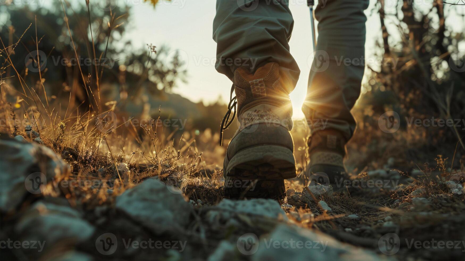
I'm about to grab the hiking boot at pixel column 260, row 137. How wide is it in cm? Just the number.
10.5
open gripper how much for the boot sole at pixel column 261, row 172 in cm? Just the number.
10.8
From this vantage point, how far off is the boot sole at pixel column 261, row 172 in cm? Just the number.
51.0
